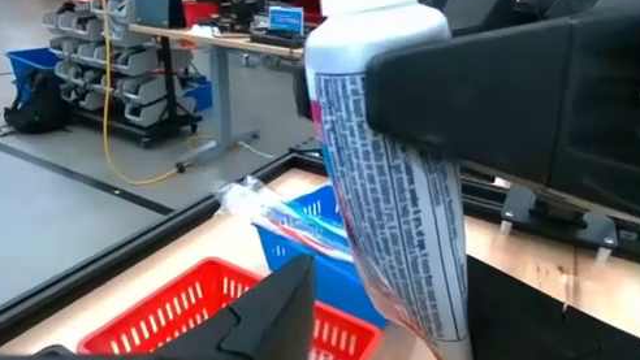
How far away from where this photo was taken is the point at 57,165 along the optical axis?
8.405 ft

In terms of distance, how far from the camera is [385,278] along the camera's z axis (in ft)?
0.27

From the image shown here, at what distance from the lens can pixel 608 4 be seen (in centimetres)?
8.2

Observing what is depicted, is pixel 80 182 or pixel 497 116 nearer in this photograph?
pixel 497 116

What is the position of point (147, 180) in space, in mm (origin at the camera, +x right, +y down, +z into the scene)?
(-980, 3, 2468)

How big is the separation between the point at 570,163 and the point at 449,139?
0.03 meters

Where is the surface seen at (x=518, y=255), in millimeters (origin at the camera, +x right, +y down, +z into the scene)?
(218, 83, 446)

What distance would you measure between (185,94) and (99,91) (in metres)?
0.53

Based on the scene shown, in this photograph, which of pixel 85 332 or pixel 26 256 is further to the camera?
pixel 26 256

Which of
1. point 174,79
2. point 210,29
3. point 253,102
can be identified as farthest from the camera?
point 253,102

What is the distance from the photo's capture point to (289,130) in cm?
329.3

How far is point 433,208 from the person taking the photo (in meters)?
0.07

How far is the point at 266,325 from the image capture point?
2.69 inches

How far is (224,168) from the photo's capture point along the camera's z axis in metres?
2.65

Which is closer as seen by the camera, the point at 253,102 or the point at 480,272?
the point at 480,272

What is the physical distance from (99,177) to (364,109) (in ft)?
8.84

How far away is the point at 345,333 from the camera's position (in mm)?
277

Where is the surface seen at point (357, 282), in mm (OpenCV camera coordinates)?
(28, 77, 312)

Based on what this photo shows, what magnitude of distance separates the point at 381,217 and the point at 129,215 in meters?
2.25

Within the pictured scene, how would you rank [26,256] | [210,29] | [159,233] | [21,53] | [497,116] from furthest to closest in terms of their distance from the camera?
1. [21,53]
2. [210,29]
3. [26,256]
4. [159,233]
5. [497,116]

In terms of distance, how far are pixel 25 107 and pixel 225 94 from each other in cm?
142.8

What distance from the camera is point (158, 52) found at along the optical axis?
276.9cm

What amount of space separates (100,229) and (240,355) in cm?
218.6
